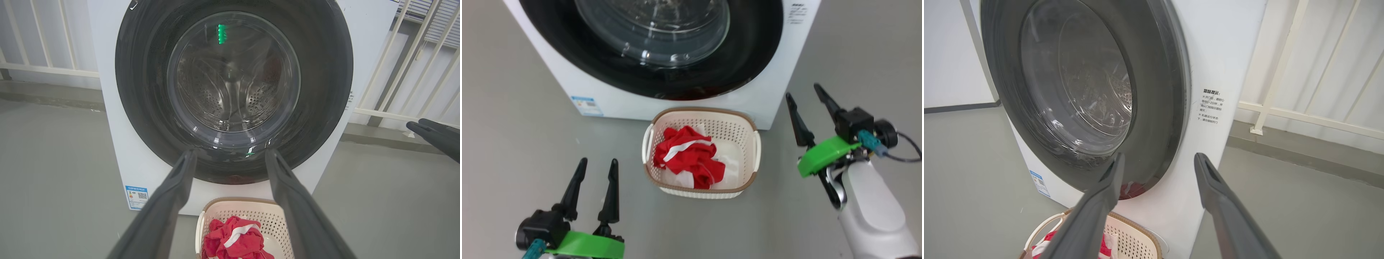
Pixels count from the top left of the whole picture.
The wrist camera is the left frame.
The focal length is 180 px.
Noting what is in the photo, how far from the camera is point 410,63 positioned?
1250mm

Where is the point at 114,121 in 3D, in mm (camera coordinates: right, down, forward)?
(-300, -46, 438)

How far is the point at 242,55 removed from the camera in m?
0.378

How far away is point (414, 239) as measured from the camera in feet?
2.197

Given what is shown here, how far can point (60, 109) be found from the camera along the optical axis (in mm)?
1259

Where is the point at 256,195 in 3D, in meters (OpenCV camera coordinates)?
(0.081, 0.183, 0.566)

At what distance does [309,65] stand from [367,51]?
0.452 feet

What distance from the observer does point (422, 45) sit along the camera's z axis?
3.862 feet

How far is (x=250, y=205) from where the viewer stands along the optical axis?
56.9cm

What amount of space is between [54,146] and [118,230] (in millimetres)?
707

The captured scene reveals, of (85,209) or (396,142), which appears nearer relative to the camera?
(85,209)

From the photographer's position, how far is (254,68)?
1.285ft

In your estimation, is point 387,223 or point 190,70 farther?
point 387,223

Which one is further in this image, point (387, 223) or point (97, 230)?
point (387, 223)

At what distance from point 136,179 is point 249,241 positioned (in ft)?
1.239

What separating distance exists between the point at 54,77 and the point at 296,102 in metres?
1.875

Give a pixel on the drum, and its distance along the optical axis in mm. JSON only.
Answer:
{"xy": [230, 89], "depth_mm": 432}

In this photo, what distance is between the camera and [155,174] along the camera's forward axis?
52.4cm
